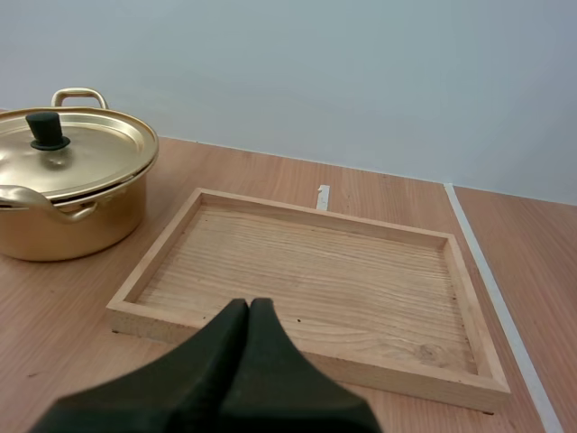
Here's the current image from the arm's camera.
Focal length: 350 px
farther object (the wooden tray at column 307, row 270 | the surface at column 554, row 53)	The surface at column 554, row 53
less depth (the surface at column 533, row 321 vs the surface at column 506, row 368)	The surface at column 506, row 368
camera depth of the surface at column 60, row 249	274 mm
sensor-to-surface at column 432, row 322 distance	267 mm
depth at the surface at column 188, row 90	454 mm
